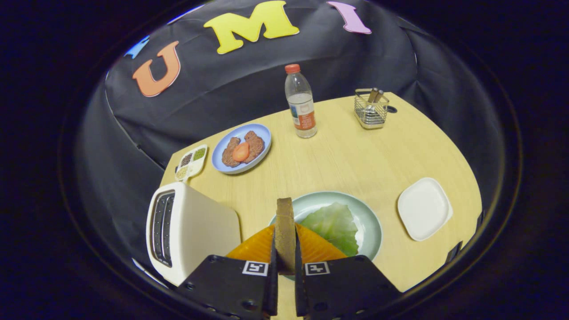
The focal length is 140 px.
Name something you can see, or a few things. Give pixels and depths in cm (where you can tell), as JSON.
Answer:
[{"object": "white two-slot toaster", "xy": [186, 228], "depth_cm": 12.8}, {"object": "crinkled light-green lettuce leaf", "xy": [333, 226]}, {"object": "light wooden table", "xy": [346, 150], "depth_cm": 34.6}, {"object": "pale green round plate", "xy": [371, 222], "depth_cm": 20.5}, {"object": "small white square tray", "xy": [425, 208]}]

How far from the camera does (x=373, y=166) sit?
29.3cm

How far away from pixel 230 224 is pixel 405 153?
1.484 feet

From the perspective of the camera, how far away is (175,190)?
0.522 ft

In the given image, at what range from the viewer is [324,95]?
62.4 cm

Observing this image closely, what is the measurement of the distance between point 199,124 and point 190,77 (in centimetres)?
28.8

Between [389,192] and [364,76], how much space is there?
2.267ft

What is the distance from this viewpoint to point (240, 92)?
0.538 metres

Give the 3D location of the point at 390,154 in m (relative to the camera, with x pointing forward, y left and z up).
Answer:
(0.300, -0.264, 0.024)

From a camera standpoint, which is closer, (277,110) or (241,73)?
(241,73)

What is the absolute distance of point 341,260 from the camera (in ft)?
0.204

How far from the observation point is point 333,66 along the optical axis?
0.497 metres

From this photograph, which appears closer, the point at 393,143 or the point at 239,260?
the point at 239,260

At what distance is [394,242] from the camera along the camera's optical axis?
166mm

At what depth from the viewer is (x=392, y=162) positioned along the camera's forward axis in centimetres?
28.3

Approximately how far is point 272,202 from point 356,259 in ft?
0.819

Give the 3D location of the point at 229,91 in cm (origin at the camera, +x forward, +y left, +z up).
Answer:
(52.1, 26.2, 36.0)

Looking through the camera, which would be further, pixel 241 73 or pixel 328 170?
pixel 241 73
